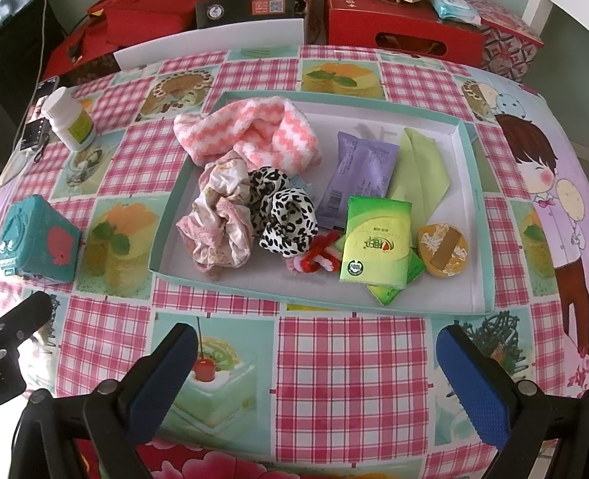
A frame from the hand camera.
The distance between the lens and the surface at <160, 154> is 32.0 cm.
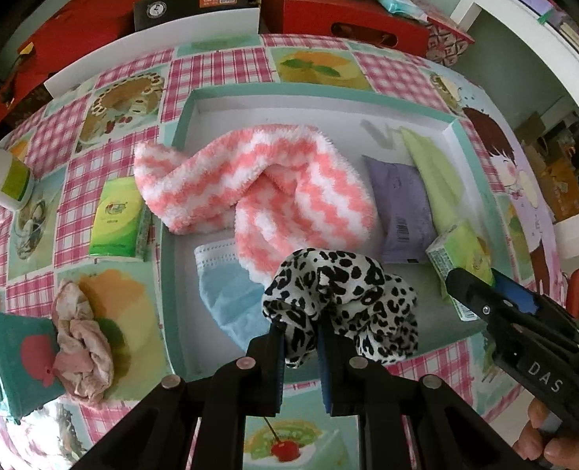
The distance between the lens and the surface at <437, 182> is 19.3 cm.
